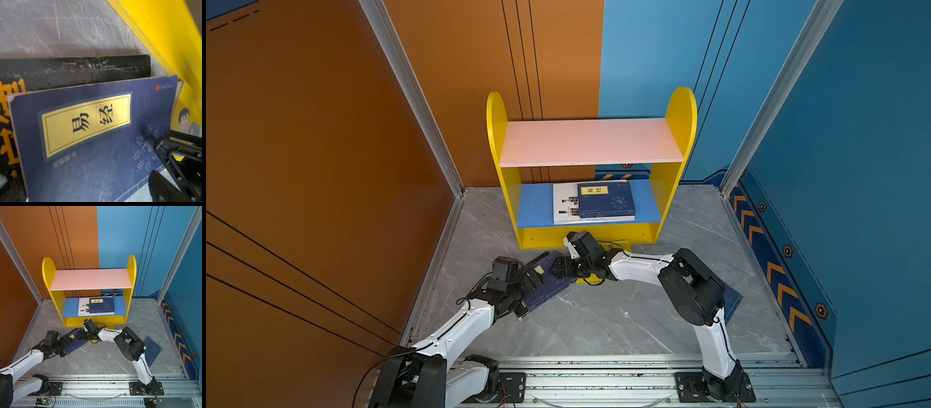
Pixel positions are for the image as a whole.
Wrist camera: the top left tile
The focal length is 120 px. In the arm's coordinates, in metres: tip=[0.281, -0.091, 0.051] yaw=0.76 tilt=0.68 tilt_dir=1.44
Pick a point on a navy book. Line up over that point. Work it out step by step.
Navy book: at (89, 167)
Spot straight below the gripper: (80, 170)
Gap right in the image ≈ 0.010 m
Gap up in the image ≈ 0.000 m
Image right, in the arm's axes = (cos(yaw), sin(yaw)) = (cos(0.76), sin(0.76)) = (0.725, 0.689)
Image up, in the arm's axes = (-sin(yaw), cos(yaw)) = (-0.689, 0.725)
Move = gap right × image right + gap up × image up = 0.010 × (0.725, 0.689) + 0.000 × (-0.689, 0.725) = (0.007, 0.007) m
Target = tip + move = (0.281, -0.091) + (0.007, 0.007) = (0.288, -0.084) m
Distance to move = √(0.007² + 0.007²) = 0.010 m
Lined up before the move (within 0.02 m)? 0.010 < 0.02, so yes
